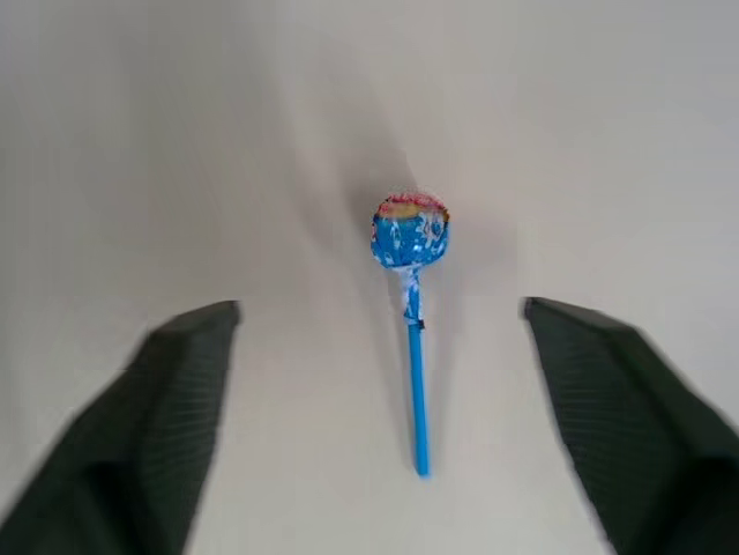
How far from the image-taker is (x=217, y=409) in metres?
0.09

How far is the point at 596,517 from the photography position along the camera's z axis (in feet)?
0.24

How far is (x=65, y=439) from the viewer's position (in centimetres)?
6.2

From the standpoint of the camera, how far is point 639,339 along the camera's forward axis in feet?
0.24

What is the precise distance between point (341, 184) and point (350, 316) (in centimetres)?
4.8

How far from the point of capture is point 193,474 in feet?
0.24

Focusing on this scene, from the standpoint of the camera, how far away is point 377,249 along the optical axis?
0.14 metres

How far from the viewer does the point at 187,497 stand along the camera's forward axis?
71 mm

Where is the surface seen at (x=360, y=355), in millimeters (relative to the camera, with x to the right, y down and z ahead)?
(0, 28, 155)

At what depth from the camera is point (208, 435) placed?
81 mm

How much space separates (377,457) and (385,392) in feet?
0.07

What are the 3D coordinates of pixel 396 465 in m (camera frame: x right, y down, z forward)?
(0.011, 0.062, 0.147)

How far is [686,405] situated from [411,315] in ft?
0.31

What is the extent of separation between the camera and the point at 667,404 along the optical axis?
0.204 feet

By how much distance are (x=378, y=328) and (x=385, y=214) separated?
41 mm

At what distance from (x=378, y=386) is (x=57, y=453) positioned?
10.5cm

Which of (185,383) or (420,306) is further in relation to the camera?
(420,306)

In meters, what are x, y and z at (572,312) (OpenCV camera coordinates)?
(0.041, 0.007, 0.087)
